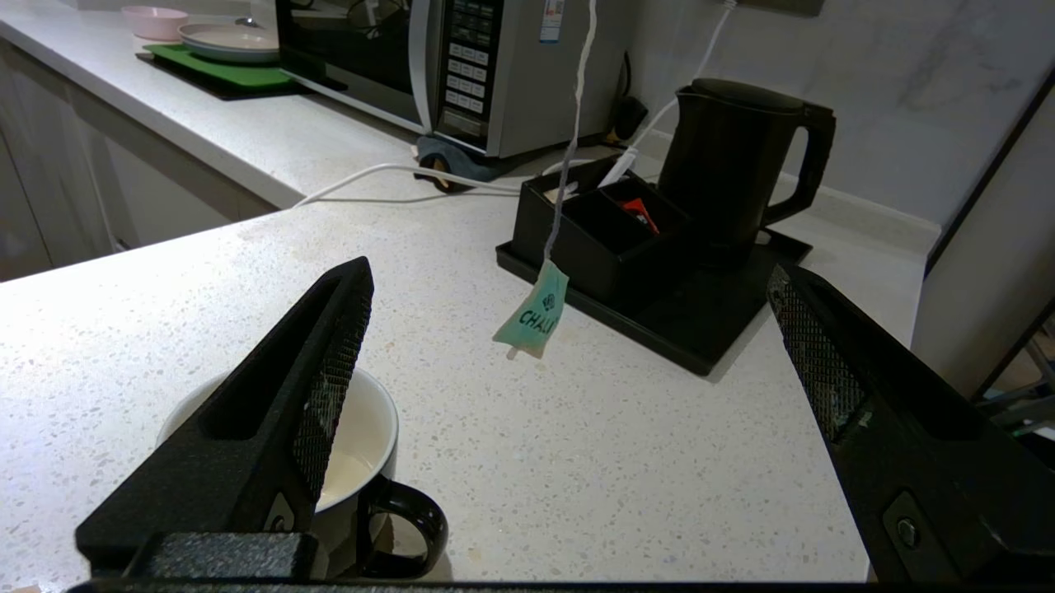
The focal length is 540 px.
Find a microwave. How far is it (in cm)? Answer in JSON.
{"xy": [456, 67], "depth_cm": 69.0}
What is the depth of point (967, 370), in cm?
80.3
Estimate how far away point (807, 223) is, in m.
0.782
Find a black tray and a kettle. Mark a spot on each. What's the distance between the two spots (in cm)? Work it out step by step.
Black tray: pixel (686, 324), depth ≈ 50.3 cm
Kettle: pixel (742, 120), depth ≈ 54.0 cm
Offset across the image ≈ 21.3 cm
Depth offset = 54.0 - 50.3 = 3.7 cm
Total distance = sqrt(offset across the image^2 + depth offset^2) = sqrt(21.3^2 + 3.7^2) = 21.6 cm
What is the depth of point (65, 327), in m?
0.380
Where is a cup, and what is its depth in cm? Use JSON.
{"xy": [364, 497], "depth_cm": 21.3}
